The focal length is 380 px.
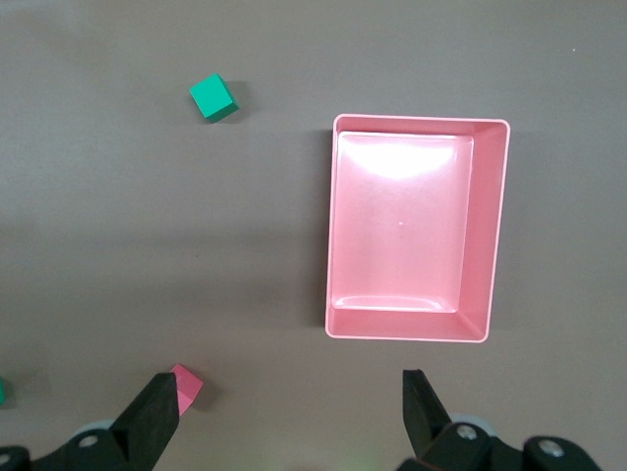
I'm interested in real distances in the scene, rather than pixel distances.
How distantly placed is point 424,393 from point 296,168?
53.0 centimetres

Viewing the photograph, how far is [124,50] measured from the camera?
60.6 centimetres

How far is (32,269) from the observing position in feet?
2.19

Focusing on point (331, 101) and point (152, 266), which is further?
point (152, 266)

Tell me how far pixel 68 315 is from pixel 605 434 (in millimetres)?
992

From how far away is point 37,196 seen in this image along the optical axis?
2.123 feet

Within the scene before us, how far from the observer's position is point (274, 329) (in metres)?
0.67

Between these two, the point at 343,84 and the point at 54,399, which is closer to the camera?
the point at 343,84

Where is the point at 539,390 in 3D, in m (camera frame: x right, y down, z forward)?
(0.404, 0.277, 0.674)

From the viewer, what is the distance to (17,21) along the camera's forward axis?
60.5 centimetres

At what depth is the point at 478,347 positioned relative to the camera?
665 mm

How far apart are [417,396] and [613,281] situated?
70.0cm

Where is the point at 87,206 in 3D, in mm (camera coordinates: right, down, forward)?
(-384, -50, 648)

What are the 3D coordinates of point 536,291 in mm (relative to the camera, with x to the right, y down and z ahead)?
(381, 95, 646)

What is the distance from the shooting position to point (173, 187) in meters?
0.64

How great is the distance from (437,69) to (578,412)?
648 millimetres

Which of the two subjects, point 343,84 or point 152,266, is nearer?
point 343,84

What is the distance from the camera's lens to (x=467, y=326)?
60.2 cm

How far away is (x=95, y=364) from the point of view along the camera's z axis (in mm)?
694

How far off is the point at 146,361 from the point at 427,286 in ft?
1.70

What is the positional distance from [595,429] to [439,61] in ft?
2.31
